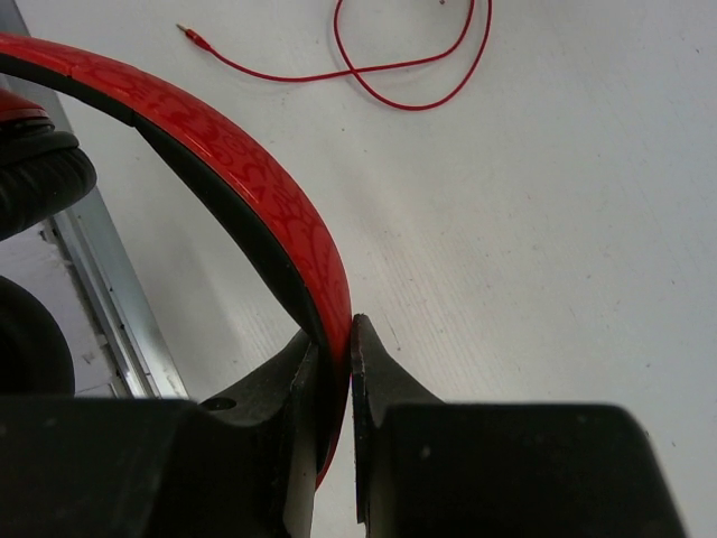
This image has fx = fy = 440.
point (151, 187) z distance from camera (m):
0.33
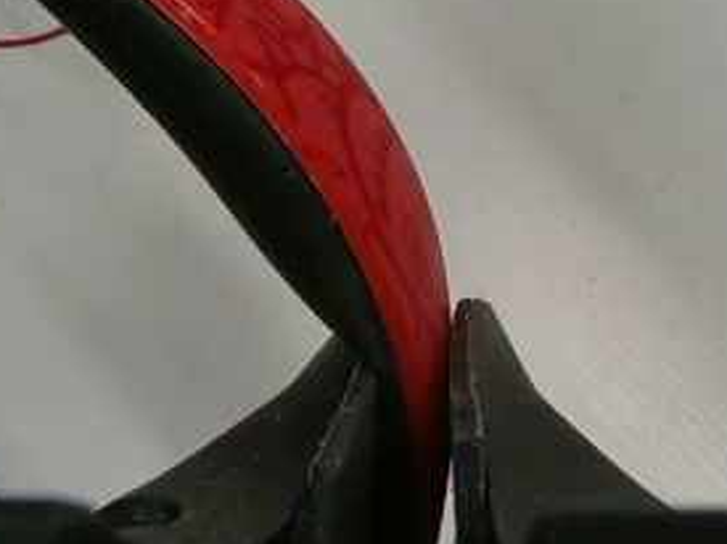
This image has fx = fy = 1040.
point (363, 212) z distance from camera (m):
0.11
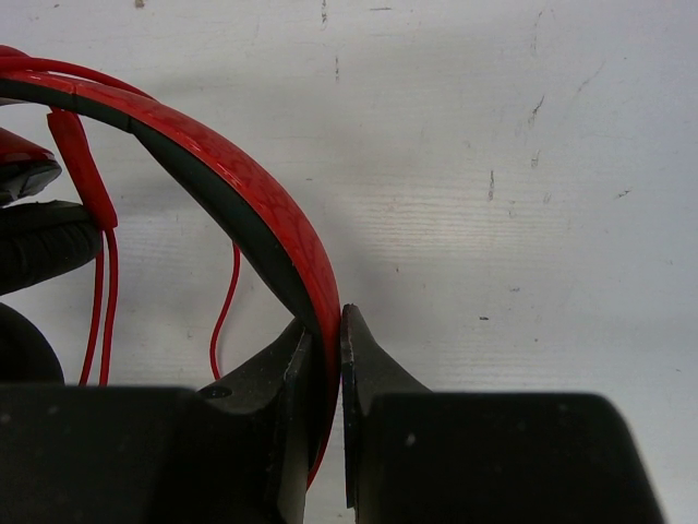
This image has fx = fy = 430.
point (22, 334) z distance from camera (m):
0.18
